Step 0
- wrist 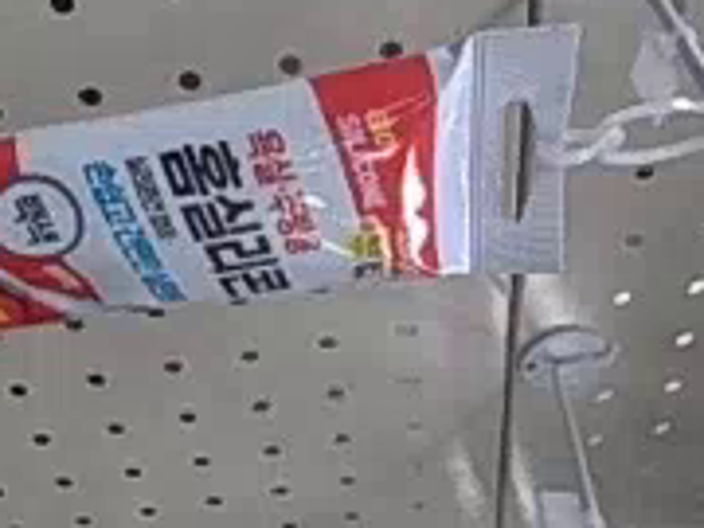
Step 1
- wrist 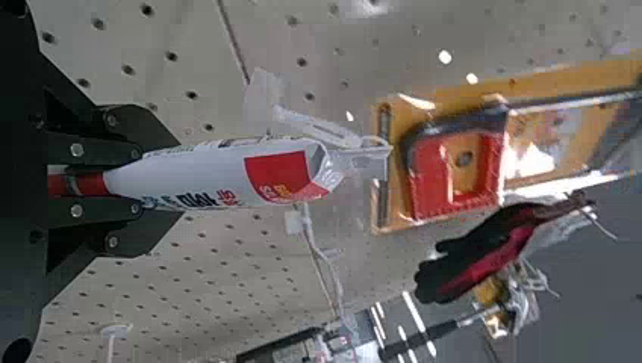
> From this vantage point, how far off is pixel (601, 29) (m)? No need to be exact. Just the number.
0.29
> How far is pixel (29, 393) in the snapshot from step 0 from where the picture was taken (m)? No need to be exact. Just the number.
0.31
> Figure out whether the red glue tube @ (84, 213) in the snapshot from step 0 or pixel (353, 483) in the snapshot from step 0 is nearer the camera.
red glue tube @ (84, 213) in the snapshot from step 0
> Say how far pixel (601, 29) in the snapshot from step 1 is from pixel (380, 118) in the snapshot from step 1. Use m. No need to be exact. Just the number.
0.25
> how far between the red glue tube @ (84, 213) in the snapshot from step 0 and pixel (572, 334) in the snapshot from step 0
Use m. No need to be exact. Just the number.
0.23
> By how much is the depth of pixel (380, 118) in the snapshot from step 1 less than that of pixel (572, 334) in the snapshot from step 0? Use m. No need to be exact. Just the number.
0.13
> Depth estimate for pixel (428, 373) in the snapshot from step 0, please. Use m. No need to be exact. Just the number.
0.34
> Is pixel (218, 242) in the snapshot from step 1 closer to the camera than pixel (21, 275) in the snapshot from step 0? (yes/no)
No
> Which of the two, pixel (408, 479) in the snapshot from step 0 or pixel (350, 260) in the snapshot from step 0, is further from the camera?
pixel (408, 479) in the snapshot from step 0
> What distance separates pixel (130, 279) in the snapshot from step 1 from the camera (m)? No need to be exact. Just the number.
0.35
